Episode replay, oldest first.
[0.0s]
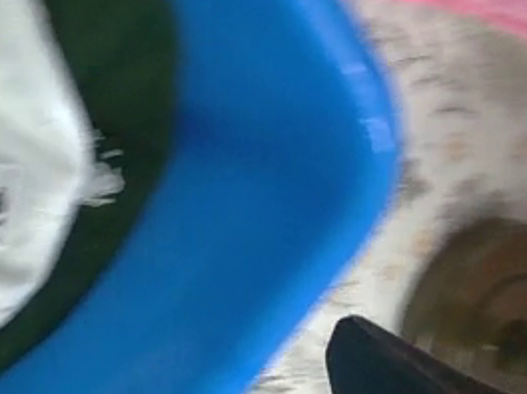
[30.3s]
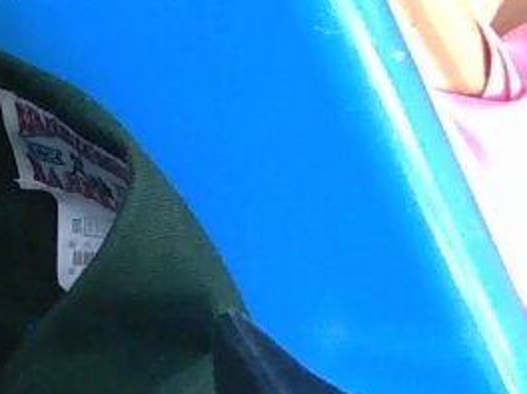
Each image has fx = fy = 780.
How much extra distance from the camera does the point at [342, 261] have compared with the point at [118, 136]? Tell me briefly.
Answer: 0.021 meters behind.
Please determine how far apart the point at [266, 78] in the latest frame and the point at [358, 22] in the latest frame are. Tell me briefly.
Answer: About 0.019 meters, straight-line.
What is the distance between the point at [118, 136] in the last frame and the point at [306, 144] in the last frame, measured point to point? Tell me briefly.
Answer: approx 0.035 meters
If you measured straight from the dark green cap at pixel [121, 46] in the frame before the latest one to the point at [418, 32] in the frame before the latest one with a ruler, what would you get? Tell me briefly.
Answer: That's roughly 0.234 meters.
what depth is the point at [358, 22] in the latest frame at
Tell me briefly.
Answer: Approximately 0.135 meters.
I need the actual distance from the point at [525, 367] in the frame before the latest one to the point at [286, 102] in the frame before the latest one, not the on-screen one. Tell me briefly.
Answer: Straight line: 0.313 meters.
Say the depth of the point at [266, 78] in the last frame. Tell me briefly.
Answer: 0.143 meters, roughly.
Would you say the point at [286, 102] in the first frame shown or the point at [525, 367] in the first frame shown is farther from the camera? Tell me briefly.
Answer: The point at [525, 367] in the first frame shown, it's more distant.
